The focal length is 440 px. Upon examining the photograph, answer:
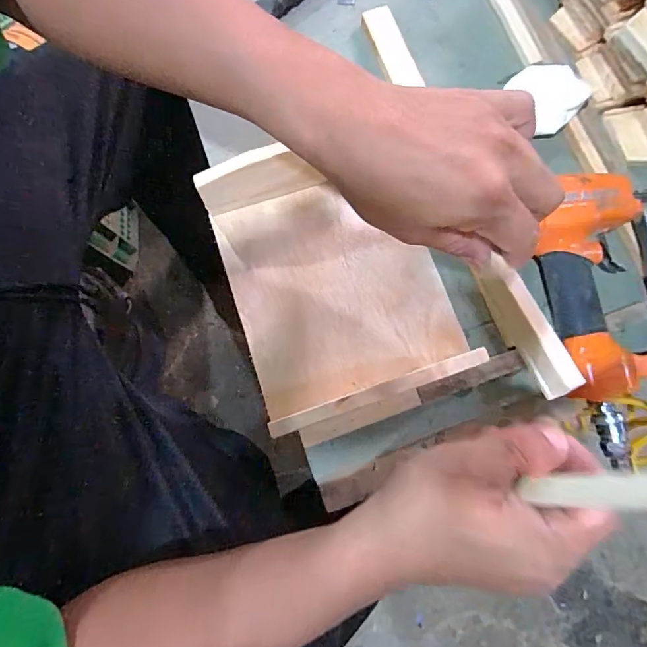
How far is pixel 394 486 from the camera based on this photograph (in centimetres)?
24.6

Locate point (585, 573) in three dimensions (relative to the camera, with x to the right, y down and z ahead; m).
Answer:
(0.478, 0.450, 0.831)

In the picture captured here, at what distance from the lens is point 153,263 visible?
3.068 feet

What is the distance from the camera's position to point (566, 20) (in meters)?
0.46

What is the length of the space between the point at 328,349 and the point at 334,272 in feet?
0.24

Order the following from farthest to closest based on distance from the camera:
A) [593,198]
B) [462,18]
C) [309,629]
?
1. [462,18]
2. [593,198]
3. [309,629]

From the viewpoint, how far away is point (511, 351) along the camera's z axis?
39.9 centimetres

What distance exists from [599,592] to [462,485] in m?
0.83

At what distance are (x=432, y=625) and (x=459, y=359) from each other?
2.279ft

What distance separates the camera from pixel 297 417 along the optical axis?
1.115 ft

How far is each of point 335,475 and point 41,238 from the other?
43.6 centimetres

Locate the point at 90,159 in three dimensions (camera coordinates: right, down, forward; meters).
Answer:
(-0.274, -0.195, 0.512)

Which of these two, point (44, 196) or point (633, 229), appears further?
point (44, 196)

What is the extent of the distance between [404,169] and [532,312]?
118 mm

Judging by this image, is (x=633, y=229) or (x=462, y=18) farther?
(x=462, y=18)

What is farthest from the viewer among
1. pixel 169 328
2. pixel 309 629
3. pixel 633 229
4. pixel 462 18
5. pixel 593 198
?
pixel 169 328

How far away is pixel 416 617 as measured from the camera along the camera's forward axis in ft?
2.69

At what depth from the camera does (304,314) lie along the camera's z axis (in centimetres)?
41.1

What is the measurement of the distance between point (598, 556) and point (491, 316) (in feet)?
2.26

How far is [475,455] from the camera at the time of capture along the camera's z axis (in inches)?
9.23

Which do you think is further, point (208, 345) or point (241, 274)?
point (208, 345)

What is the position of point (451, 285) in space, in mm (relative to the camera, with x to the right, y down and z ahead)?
(125, -38, 429)

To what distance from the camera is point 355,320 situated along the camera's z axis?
0.41 metres
